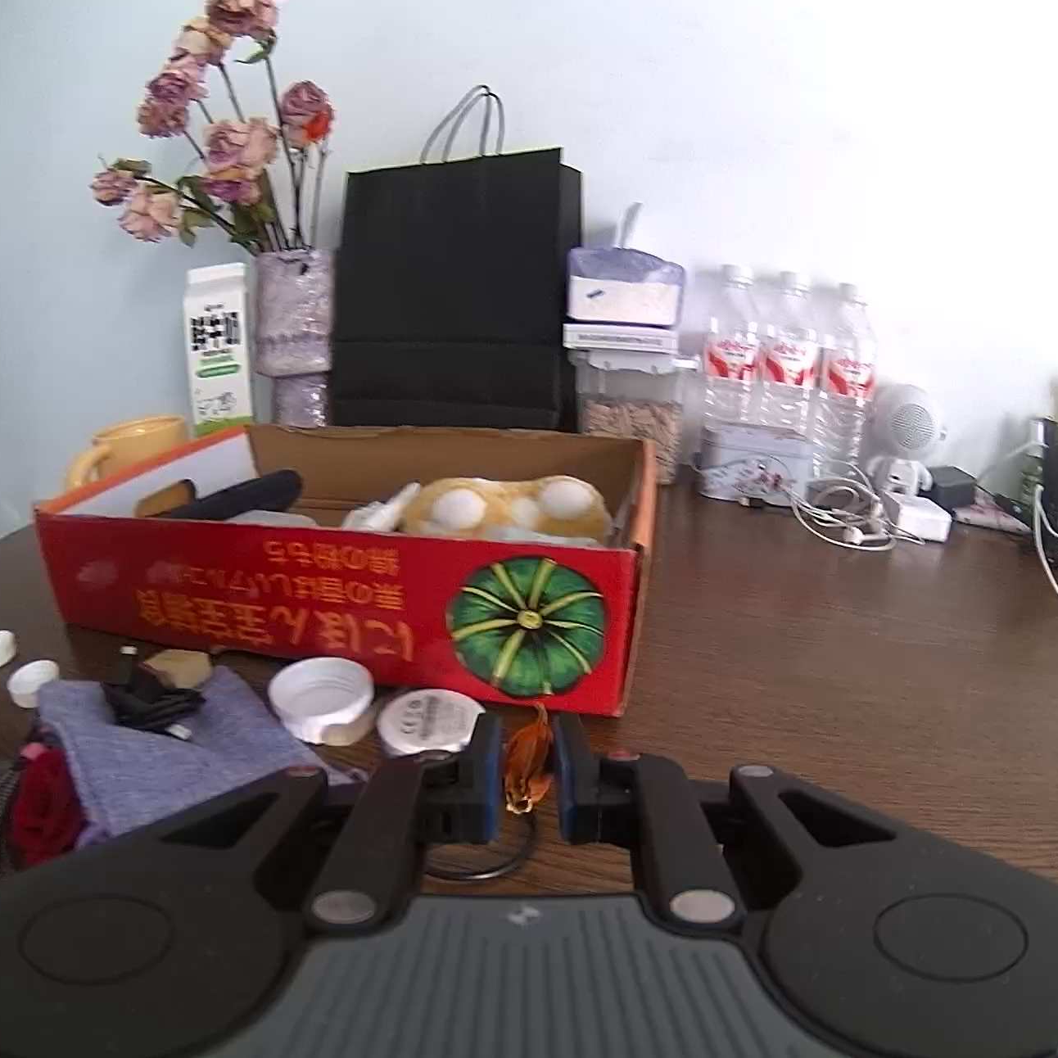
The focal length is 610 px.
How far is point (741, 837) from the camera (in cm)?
8.0
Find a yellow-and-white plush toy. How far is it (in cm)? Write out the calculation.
Location: (558, 505)
Opposite edges: (410, 502), (607, 510)
Size in pixels = √((607 − 410)² + (510 − 502)²) = 197 px
Real size ≈ 9.4 cm
Depth = focal length × real size / size in pixels = 610 × 9.4 / 197 = 29.1 cm
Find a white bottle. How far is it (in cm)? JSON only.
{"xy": [791, 342], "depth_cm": 54.5}
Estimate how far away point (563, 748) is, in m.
0.109
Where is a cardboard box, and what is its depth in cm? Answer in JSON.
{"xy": [368, 598], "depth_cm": 23.4}
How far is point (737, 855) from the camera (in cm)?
8.0
